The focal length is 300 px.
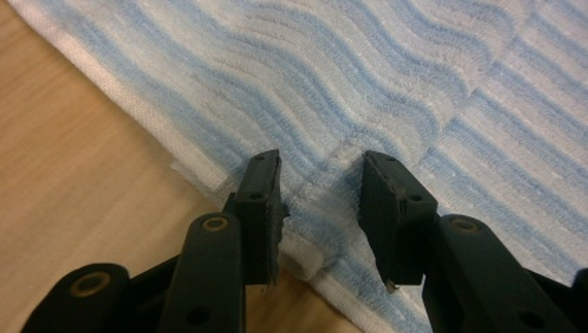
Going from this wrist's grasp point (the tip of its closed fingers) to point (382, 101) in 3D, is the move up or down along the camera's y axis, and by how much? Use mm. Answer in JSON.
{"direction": "up", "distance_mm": 34}

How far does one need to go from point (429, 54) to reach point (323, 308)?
118 millimetres

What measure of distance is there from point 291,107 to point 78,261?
0.094 meters

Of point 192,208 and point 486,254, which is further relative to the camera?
point 192,208

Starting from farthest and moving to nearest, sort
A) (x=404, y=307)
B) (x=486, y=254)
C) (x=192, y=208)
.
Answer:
(x=192, y=208) → (x=404, y=307) → (x=486, y=254)

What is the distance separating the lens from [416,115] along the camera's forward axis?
0.120 m

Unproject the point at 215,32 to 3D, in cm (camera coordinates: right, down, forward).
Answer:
(-3.2, -5.5, 12.3)

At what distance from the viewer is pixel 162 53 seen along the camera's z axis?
0.429 ft

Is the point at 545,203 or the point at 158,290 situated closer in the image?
the point at 158,290

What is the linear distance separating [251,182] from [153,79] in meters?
0.075

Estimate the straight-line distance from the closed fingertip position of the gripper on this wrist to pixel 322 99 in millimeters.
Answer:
34

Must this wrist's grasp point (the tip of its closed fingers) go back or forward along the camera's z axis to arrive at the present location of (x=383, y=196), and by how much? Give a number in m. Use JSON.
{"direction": "back", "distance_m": 0.029}

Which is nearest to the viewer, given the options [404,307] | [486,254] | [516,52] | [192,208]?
[486,254]

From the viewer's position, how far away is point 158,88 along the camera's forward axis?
0.126m

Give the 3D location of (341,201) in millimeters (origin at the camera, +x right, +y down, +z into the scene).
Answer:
(16, 12, 104)

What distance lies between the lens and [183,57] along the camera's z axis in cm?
11.7

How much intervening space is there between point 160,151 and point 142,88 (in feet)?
0.097

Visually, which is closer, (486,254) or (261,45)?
(486,254)

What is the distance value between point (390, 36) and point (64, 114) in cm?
14.2

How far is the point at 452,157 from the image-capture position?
4.58 inches

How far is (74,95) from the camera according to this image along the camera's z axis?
12.1cm

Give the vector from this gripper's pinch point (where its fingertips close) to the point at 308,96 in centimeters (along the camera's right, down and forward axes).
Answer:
(-0.4, -3.5, 0.2)

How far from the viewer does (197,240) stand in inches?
2.60

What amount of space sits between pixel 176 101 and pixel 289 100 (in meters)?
0.046

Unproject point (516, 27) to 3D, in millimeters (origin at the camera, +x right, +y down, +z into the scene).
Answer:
(118, -74, 158)

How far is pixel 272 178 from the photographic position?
0.292ft

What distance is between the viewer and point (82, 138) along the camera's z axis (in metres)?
0.117
